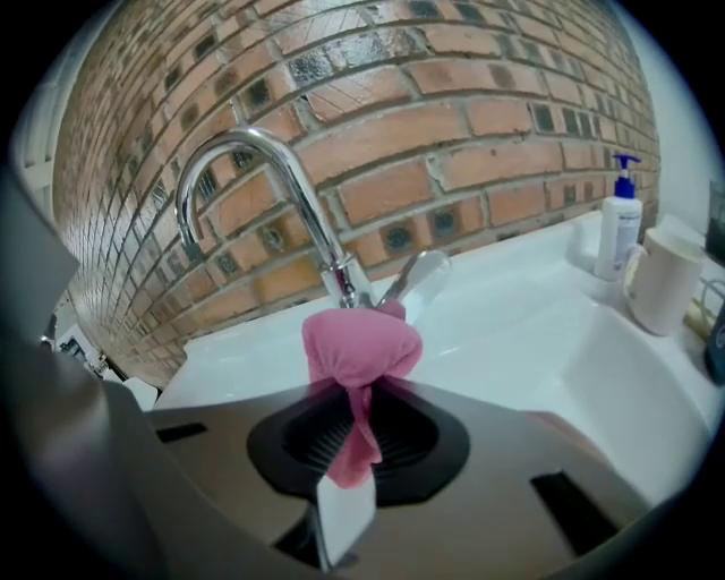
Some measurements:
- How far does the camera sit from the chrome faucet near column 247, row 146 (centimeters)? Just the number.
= 9.7
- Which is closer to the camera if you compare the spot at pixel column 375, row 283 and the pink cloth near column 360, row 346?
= pink cloth near column 360, row 346
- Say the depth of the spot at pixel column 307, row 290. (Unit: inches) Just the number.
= 10.2
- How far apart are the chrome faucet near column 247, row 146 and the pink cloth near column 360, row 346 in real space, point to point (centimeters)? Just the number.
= 17.5
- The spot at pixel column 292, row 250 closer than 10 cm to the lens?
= No
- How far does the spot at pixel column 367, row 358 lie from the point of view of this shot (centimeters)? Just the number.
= 9.9
